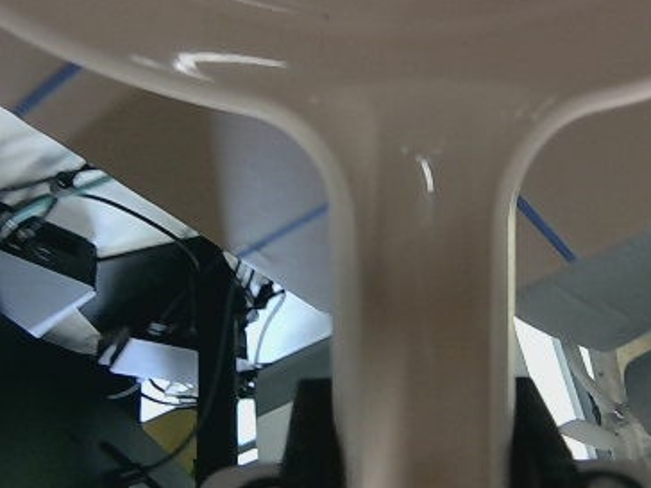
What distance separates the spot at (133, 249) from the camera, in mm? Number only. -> 847
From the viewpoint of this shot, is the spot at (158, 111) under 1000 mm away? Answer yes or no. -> yes
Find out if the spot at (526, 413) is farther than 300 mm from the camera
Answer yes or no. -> no
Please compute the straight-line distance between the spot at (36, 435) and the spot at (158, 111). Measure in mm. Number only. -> 308
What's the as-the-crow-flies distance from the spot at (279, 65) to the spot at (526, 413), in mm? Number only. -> 77
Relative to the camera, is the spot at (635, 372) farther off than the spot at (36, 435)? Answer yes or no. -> yes
